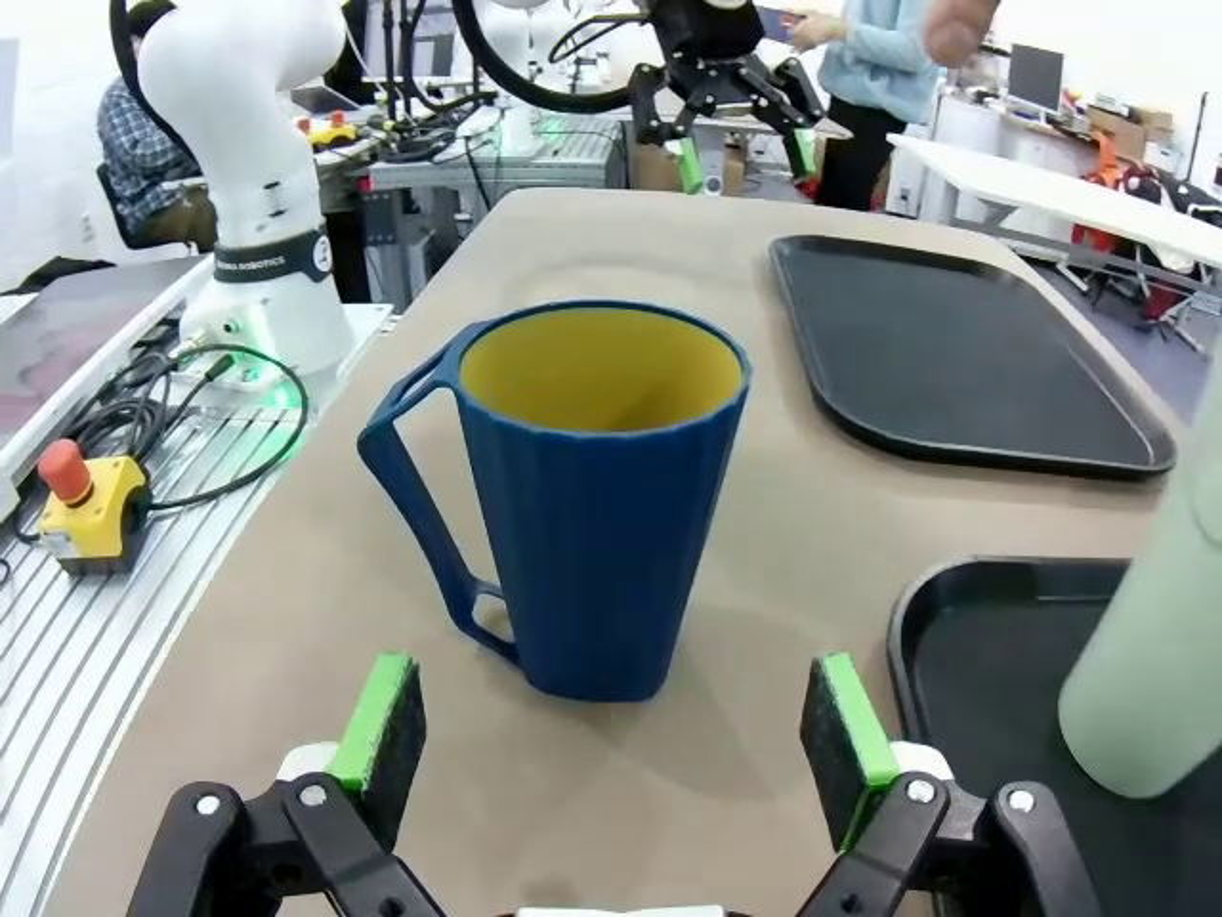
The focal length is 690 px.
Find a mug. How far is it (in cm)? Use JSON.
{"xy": [602, 497], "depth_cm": 15.9}
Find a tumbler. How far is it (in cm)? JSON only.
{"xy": [1165, 652], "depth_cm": 15.4}
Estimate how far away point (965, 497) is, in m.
0.32
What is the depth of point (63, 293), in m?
0.78
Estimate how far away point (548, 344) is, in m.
0.21
